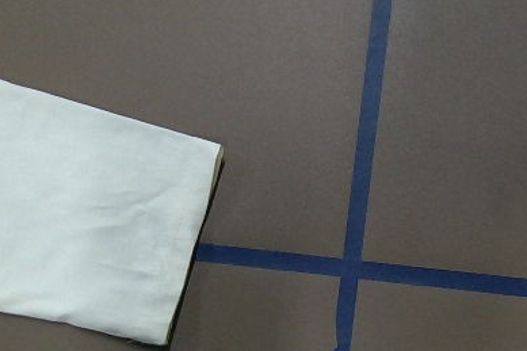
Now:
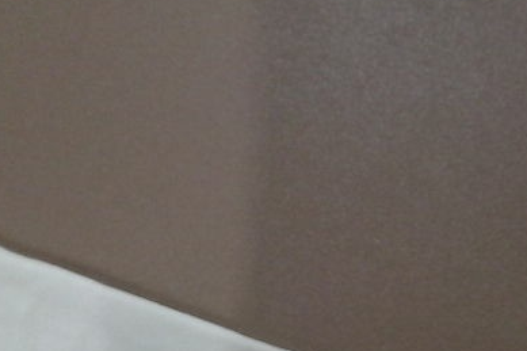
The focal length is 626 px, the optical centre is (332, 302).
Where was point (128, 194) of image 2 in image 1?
[62, 58]
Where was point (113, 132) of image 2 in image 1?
[55, 32]
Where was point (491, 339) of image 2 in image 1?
[216, 109]
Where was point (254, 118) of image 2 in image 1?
[113, 23]
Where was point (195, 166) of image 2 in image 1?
[89, 44]
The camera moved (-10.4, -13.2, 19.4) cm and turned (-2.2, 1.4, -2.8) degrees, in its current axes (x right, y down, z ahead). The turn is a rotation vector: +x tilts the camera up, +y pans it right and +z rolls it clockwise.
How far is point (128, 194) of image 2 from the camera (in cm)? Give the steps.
Match in image 1: (62, 58)
Lens distortion: small
Without the rotation = (62, 58) rotated by (2.2, -1.4, 2.8) degrees = (52, 13)
Parallax in y = 13 − 194 = -181 px
Pixels from centre = 13 − 302 = -289 px
Depth = (focal length × move down − pixels from centre × move ahead) ÷ parallax = (626 × (-13.2) − (-289) × 19.4) ÷ (-181) = (-8263.2 − (-5606.6)) ÷ (-181) = -2656.6 ÷ (-181) = 14.7 cm
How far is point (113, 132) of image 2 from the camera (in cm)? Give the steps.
Match in image 1: (55, 32)
Lens distortion: small
Without the rotation = (55, 32) rotated by (2.2, -1.4, 2.8) degrees = (46, -14)
Parallax in y = -14 − 132 = -146 px
Pixels from centre = -14 − 302 = -316 px
Depth = (focal length × move down − pixels from centre × move ahead) ÷ parallax = (626 × (-13.2) − (-316) × 19.4) ÷ (-146) = (-8263.2 − (-6130.4)) ÷ (-146) = -2132.8 ÷ (-146) = 14.6 cm
